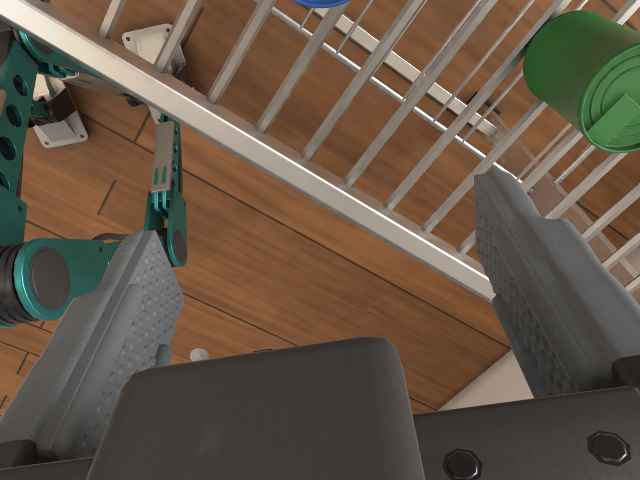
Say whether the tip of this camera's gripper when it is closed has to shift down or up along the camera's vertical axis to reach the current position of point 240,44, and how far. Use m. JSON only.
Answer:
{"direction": "up", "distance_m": 0.114}

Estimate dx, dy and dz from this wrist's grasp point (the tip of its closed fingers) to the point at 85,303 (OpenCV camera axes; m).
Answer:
(-0.058, 0.016, -0.032)

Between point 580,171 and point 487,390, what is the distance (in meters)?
0.76

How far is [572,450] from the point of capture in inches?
2.49

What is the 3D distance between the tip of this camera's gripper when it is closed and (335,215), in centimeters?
119.8

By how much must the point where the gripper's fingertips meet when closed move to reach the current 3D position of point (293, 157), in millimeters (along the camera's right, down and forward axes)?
(-17, -54, 173)

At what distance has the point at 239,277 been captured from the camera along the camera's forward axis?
1.46 meters

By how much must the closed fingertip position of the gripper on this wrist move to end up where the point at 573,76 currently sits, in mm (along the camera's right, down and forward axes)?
(125, -81, 93)

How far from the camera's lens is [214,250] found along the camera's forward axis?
55.41 inches

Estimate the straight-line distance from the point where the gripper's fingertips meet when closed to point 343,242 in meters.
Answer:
1.25

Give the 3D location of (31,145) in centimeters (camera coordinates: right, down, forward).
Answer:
(-69.2, -22.7, 122.7)

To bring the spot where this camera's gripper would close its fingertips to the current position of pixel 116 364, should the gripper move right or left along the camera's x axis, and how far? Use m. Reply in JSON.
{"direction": "left", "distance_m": 0.047}

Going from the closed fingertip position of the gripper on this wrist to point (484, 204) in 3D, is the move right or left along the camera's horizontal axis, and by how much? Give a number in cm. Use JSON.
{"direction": "right", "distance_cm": 4.5}

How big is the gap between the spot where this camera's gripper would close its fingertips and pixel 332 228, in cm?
121.8

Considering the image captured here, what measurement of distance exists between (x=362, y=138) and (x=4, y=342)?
1264 mm

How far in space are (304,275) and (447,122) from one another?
0.57 m

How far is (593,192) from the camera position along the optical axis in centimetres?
133.1

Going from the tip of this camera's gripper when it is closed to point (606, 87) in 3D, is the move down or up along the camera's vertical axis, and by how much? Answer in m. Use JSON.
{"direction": "up", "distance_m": 0.072}

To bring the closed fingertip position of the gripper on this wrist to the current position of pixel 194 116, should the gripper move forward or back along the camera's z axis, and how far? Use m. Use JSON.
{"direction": "forward", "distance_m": 0.150}

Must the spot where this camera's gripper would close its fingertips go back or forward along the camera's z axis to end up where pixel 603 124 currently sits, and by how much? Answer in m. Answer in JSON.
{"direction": "forward", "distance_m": 0.091}
